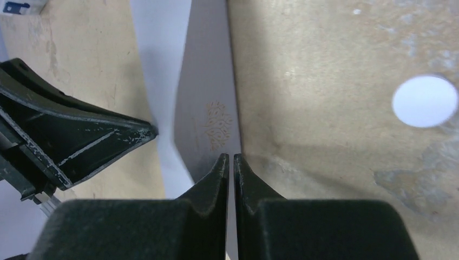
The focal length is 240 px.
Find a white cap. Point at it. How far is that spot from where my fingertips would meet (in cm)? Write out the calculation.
Where the fingertips would meet: pixel (230, 174), depth ~ 14.8 cm
White cap: pixel (424, 99), depth ~ 8.7 cm
Ahead = object depth - fingertip depth = 8.7 - 14.8 = -6.1 cm
Right of the fingertips ~ 7.4 cm
Down from the fingertips ~ -3.9 cm
Distance = sqrt(ahead**2 + right**2 + down**2) = sqrt((-6.1)**2 + 7.4**2 + (-3.9)**2) = 10.4 cm
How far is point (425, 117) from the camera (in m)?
0.088
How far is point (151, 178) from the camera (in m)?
0.263
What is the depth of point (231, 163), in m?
0.159
